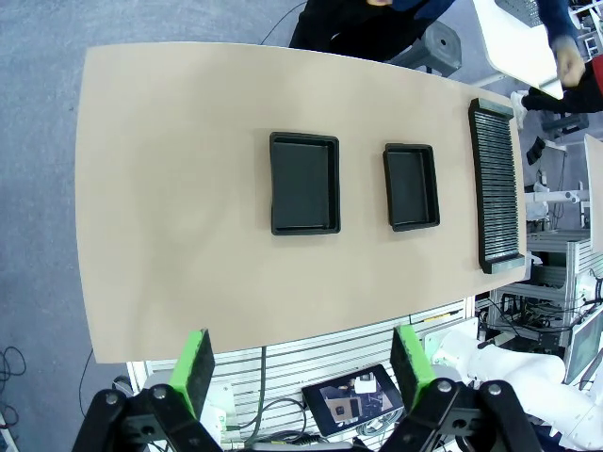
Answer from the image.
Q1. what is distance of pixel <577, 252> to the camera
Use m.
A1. Roughly 1.328 meters.

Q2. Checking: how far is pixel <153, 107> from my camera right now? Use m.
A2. Pixel <153, 107> sits about 0.547 meters away.

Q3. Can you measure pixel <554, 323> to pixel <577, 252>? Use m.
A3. About 0.755 meters, straight-line.

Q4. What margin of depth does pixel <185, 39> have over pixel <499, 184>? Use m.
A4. Looks like 0.505 meters.

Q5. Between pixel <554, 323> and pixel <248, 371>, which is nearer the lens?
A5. It's pixel <248, 371>.

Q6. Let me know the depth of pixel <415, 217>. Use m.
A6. About 0.761 meters.

